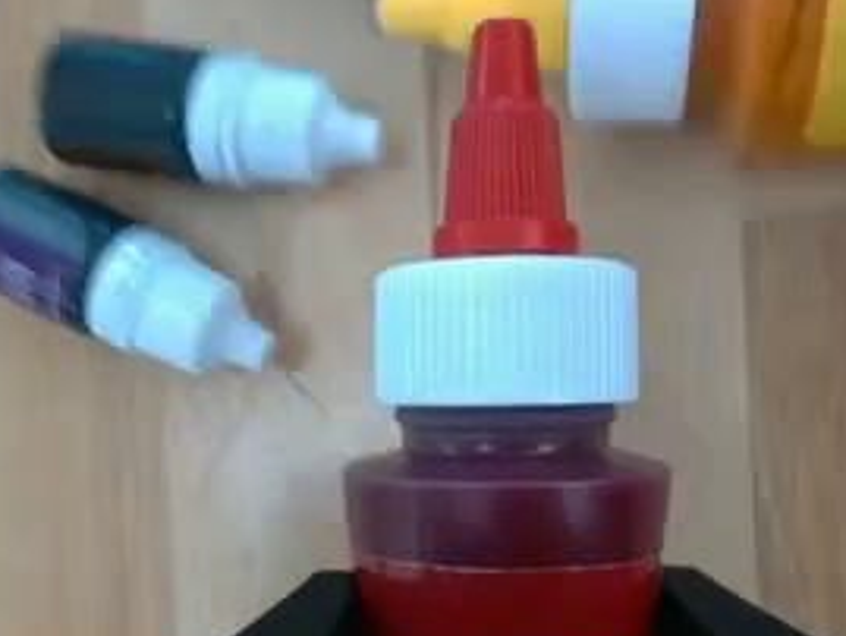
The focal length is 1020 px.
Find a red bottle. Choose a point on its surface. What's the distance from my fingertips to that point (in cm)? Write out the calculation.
Where the fingertips would meet: pixel (513, 622), depth ≈ 11.0 cm
Red bottle: pixel (507, 517), depth ≈ 9.1 cm
Ahead = object depth - fingertip depth = 9.1 - 11.0 = -1.9 cm
Right of the fingertips ≈ -0.2 cm
Down from the fingertips ≈ -1.2 cm
Straight-line distance = √(ahead² + right² + down²) = √((-1.9)² + (-0.2)² + (-1.2)²) = 2.3 cm
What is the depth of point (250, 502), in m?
0.157
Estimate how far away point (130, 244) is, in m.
0.142
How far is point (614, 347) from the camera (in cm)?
9.7
